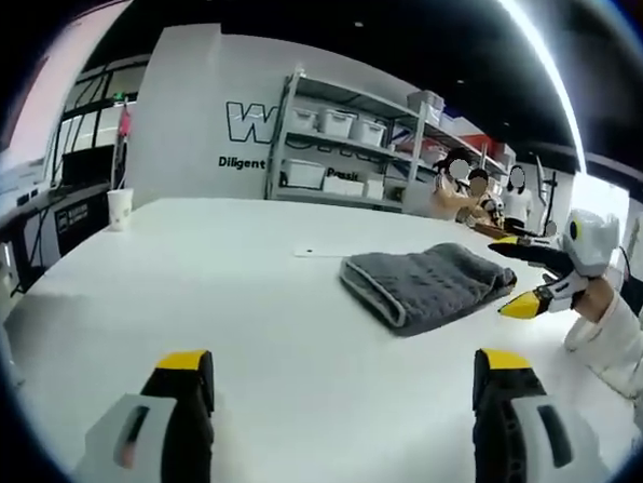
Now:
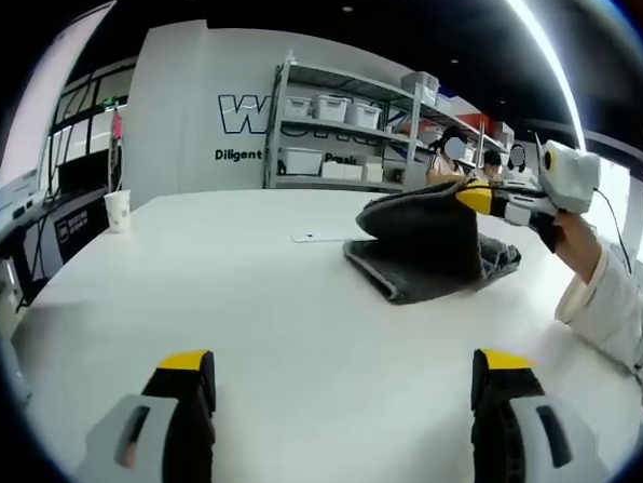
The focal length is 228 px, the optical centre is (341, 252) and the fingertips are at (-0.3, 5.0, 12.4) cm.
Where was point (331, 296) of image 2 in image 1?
[330, 312]
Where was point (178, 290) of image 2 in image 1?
[177, 291]
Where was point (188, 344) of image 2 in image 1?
[186, 344]
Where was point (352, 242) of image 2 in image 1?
[352, 260]
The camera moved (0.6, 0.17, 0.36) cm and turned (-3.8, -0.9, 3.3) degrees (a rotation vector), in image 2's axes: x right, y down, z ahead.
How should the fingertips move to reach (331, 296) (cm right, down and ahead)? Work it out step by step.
Same point in image 1: (330, 312)
Lens distortion: small
Corrected for the turn = (330, 312) rotated by (3.8, 0.9, -3.3) degrees = (337, 296)
Disparity in x = 337 − 331 = 6 px, too small to triangulate
Depth by eye ≈ 23.5 cm
Right of the camera = (x − centre x) × depth ÷ focal length = (331 − 341) × 23.5 ÷ 228 = -1.0 cm
Down from the camera = (y − centre y) × depth ÷ focal length = (296 − 252) × 23.5 ÷ 228 = 4.5 cm
From the fingertips = (right, down, depth) − fingertips = (-1.0, 4.5, 23.5) − (-0.3, 5.0, 12.4) = (-0.7, -0.5, 11.1) cm
Would the fingertips close on that exact spot? no
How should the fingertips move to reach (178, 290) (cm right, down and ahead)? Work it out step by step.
Same point in image 1: (177, 291)
Lens distortion: too large to triangulate
Depth by eye ≈ 20.0 cm
Right of the camera ≈ -17.8 cm
Down from the camera ≈ 4.1 cm
From the fingertips = (right, down, depth) − fingertips = (-17.8, 4.1, 20.0) − (-0.3, 5.0, 12.4) = (-17.5, -0.9, 7.6) cm
Would the fingertips close on that exact spot? no
